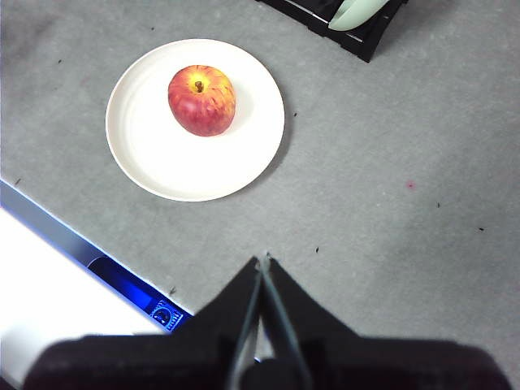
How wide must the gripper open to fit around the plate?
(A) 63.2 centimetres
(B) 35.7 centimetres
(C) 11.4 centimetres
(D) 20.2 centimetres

D

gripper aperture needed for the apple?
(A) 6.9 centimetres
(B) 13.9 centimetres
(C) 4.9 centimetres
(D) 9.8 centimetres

A

